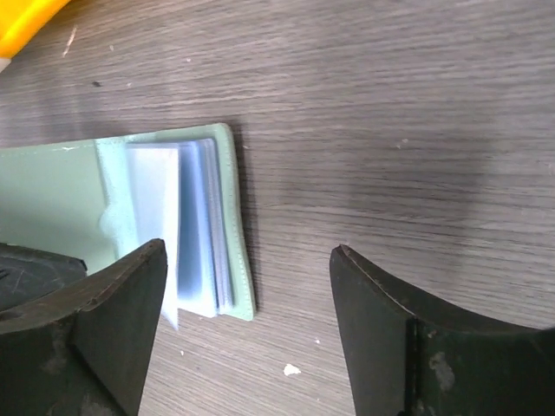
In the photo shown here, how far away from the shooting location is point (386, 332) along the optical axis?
8.9 centimetres

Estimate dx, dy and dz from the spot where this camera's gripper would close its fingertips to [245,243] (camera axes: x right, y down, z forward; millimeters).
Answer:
(-5, 2, 49)

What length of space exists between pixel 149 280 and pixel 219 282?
0.245ft

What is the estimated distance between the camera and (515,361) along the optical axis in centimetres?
5.0

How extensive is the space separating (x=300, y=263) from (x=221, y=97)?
90 millimetres

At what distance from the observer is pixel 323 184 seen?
168 mm

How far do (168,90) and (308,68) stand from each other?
8.3cm

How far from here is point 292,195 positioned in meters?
0.177

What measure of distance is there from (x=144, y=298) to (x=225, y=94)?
0.108 m

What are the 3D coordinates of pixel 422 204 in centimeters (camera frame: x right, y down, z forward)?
(5.6, -0.1, 14.9)

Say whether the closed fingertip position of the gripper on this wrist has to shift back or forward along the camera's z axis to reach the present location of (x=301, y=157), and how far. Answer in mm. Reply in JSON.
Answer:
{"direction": "forward", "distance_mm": 21}

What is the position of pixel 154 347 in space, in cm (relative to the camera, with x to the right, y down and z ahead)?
(-8.7, 9.8, 25.8)

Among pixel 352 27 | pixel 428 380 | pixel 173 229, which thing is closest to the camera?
pixel 428 380

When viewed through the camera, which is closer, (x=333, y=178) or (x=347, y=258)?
(x=347, y=258)

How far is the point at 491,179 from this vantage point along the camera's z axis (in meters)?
0.136

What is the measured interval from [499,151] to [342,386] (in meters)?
0.129

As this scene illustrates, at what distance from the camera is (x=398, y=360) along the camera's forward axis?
0.267ft

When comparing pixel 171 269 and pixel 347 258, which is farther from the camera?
pixel 171 269

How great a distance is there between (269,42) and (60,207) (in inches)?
5.85

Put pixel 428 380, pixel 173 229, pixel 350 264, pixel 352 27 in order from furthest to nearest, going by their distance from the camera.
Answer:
pixel 173 229 > pixel 352 27 > pixel 350 264 > pixel 428 380

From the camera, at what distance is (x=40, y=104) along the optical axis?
26.3cm

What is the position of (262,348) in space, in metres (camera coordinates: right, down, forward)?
(-0.009, 0.078, 0.208)

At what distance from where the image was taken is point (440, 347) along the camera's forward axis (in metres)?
0.064

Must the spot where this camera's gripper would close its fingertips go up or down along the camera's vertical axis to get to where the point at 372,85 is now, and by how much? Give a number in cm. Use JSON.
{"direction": "up", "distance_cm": 6.5}

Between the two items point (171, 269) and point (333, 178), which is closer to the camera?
point (333, 178)

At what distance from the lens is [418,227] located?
0.152 m

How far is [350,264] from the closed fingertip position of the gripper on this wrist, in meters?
0.045
